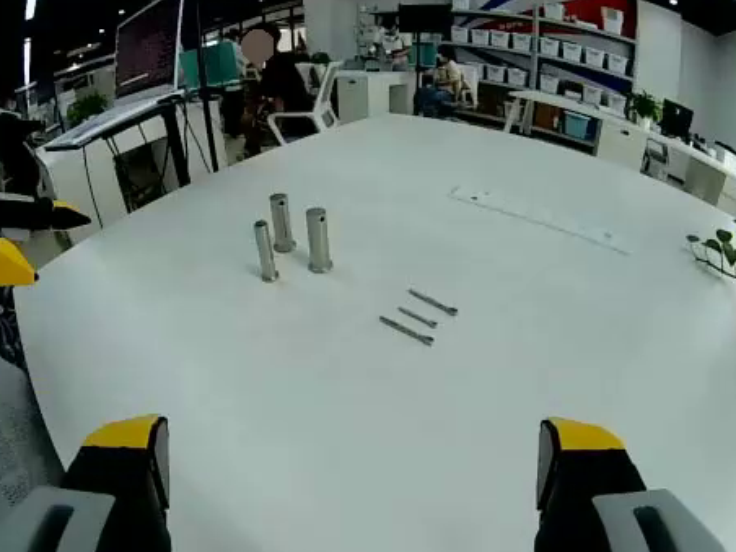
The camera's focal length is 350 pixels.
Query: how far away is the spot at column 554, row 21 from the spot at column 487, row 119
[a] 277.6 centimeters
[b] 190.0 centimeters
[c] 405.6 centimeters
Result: b
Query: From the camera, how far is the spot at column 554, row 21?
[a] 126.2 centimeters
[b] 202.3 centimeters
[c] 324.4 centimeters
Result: c
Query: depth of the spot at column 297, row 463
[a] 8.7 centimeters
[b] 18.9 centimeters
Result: b
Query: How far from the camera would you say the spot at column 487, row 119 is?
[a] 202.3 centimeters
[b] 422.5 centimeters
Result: b
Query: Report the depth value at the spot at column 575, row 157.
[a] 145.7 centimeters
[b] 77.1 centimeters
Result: b
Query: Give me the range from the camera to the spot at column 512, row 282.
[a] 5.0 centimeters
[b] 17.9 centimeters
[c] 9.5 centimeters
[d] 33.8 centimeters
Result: d
